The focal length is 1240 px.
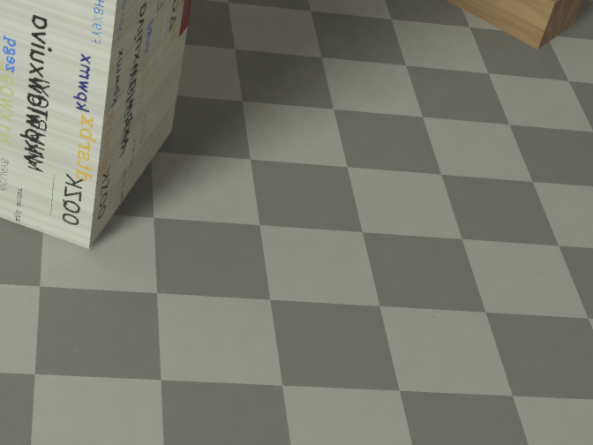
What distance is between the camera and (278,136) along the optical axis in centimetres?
45.6

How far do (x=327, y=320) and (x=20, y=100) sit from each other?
0.115 metres

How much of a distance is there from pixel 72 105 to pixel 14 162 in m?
0.033

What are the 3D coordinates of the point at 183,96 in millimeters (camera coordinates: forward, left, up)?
(463, 42, 47)

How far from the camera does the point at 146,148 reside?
16.42 inches

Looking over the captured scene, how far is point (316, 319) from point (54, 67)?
11.1 cm

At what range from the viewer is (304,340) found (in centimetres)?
37.8

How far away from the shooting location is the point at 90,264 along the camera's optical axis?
1.264 ft

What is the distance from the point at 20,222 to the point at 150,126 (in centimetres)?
5.5

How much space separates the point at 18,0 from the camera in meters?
0.342

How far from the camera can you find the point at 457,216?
1.442 ft

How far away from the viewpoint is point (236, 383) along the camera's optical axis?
0.359 metres

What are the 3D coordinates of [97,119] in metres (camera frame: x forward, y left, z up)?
(0.358, 0.057, 0.030)

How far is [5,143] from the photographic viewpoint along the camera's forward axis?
37.4 centimetres

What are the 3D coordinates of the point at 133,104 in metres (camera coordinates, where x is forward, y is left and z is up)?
(0.384, 0.050, 0.036)

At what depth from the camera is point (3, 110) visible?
36.6 cm
